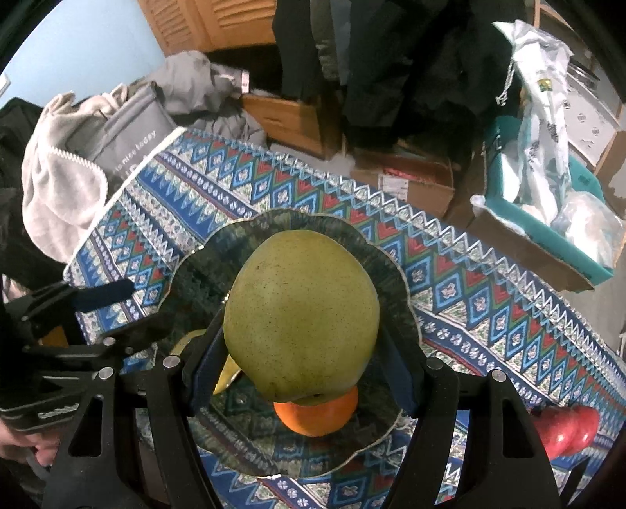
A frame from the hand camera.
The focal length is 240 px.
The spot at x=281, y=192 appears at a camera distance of 29 centimetres.
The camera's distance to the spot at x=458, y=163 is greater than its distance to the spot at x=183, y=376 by 46 centimetres.
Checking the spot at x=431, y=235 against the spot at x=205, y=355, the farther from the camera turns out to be the spot at x=431, y=235.
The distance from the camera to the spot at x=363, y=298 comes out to 9 centimetres.
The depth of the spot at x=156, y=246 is 31 centimetres.
